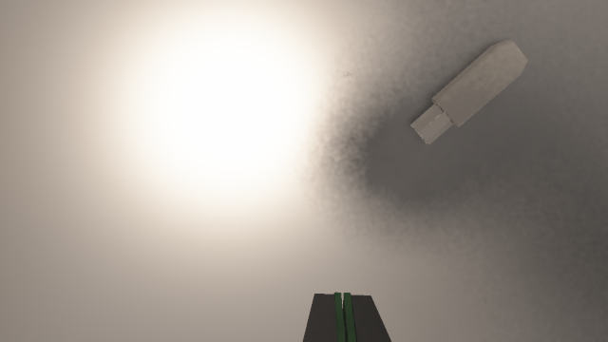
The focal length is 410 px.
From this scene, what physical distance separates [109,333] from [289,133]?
0.536 ft

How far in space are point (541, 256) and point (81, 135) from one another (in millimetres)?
250

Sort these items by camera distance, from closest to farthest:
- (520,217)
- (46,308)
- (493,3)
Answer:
(493,3) < (520,217) < (46,308)

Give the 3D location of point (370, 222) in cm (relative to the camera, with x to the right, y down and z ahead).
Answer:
(3.5, 2.8, 21.9)

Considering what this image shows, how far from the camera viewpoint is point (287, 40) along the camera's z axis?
0.191 m

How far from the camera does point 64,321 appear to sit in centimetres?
24.3

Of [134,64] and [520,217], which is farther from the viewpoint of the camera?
[520,217]

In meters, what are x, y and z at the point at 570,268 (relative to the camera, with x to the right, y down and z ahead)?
(0.146, 0.053, 0.226)

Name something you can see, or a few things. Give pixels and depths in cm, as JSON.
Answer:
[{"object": "plug", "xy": [471, 89], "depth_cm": 18.5}]

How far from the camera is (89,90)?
0.200 m

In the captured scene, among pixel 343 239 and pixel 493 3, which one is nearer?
pixel 493 3

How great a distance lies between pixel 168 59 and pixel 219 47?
0.025 m

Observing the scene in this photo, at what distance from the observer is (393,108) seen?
200mm

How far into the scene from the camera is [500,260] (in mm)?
225

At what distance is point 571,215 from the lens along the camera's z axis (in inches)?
8.51

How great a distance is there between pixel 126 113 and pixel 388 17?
133mm

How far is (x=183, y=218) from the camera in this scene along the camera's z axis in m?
0.221

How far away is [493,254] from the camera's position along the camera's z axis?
0.224 metres
